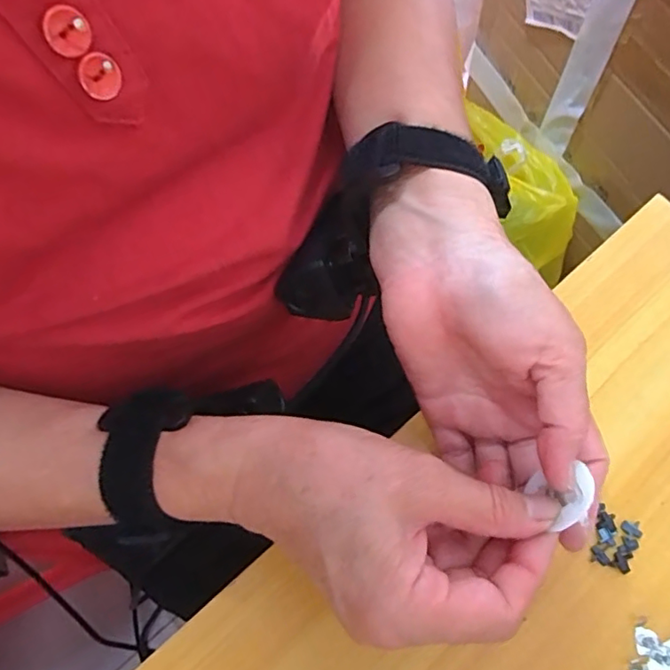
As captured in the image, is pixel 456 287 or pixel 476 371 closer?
pixel 456 287

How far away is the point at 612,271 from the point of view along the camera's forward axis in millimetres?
321

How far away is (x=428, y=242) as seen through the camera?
0.223 metres

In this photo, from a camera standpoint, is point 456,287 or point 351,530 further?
point 456,287

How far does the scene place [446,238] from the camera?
0.219 m

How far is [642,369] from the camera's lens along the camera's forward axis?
0.292m

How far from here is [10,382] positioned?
0.258 metres

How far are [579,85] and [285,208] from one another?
465 millimetres

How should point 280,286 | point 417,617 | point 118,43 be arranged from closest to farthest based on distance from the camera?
point 417,617 < point 118,43 < point 280,286

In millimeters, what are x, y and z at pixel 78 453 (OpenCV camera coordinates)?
(-94, 46, 217)

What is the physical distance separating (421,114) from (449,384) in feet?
0.377

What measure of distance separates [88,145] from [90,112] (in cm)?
1.1

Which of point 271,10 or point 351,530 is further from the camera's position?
point 271,10

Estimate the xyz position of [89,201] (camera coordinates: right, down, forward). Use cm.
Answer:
(-8.6, -4.6, 22.1)

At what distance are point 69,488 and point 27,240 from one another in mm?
90

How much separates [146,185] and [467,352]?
142 millimetres

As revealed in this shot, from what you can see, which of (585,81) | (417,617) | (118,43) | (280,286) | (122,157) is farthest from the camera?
(585,81)

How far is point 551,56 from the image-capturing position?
1.988 ft

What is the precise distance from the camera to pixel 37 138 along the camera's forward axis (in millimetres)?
197

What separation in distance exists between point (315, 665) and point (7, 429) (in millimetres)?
166

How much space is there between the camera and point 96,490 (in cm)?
21.3

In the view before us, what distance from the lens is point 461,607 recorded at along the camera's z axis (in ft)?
0.593

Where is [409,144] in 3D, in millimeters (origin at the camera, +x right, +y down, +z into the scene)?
(32, -75, 233)
